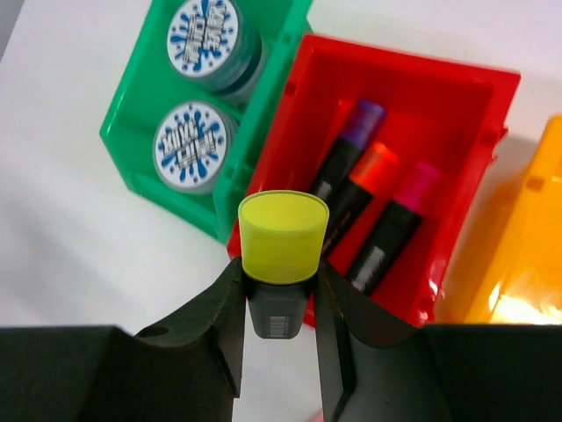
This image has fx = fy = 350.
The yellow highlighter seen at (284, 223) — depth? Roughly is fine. 0.11 meters.
